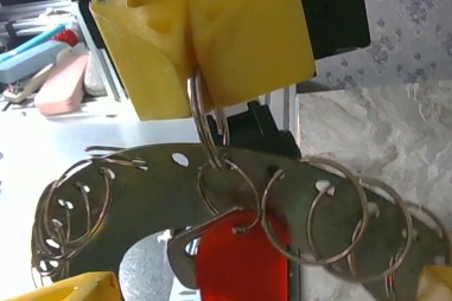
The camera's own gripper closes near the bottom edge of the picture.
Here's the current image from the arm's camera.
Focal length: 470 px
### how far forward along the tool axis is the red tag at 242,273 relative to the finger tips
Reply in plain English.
In the pointing direction, the distance still to close between the jaws and the red tag at 242,273 is 4.6 cm.

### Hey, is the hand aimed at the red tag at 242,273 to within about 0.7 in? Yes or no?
No

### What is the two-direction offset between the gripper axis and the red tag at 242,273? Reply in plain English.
The alignment correction needed for the red tag at 242,273 in the gripper's frame is 0.8 cm left and 3.9 cm down.

